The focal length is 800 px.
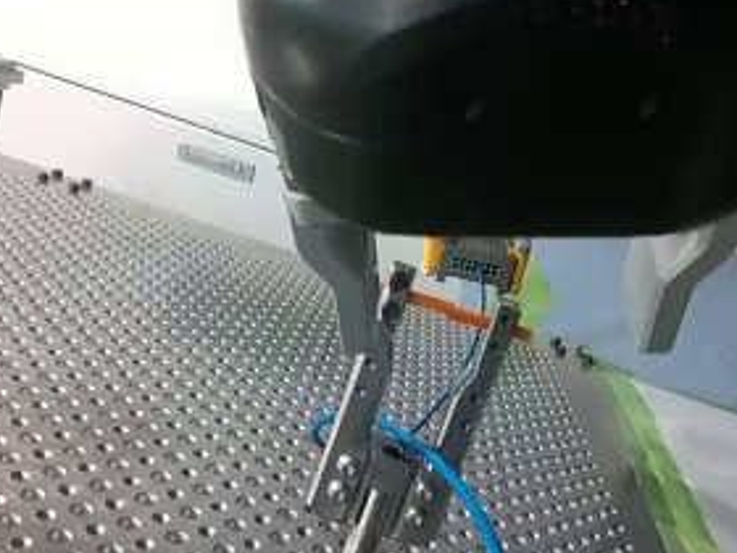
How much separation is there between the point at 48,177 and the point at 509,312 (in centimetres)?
71.5

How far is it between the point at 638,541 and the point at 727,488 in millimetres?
178

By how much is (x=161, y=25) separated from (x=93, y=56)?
0.378 ft

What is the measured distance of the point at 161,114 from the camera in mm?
1243

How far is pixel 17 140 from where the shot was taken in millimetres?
1284

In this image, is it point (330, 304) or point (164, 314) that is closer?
point (164, 314)

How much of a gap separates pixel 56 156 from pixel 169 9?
0.283 metres

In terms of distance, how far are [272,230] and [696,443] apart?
74.8 centimetres

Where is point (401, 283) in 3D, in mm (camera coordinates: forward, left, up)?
(162, -7, -1)

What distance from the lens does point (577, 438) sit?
0.583 m

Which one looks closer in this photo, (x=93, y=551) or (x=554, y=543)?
(x=93, y=551)

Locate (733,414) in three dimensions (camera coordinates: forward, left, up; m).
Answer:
(0.808, -0.383, -0.145)

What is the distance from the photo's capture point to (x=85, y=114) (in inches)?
49.69

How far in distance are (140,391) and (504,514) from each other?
212 mm

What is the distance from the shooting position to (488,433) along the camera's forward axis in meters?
0.544

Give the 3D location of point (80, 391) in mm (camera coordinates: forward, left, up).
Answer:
(436, 151, -61)

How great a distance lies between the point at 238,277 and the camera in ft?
2.298

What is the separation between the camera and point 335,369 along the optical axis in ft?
1.858

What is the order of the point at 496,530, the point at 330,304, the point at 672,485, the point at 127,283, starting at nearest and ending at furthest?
1. the point at 496,530
2. the point at 672,485
3. the point at 127,283
4. the point at 330,304

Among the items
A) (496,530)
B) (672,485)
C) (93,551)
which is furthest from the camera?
(672,485)

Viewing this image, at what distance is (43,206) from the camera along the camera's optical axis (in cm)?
71.7

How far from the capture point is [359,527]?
194 mm

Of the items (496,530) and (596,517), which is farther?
(596,517)
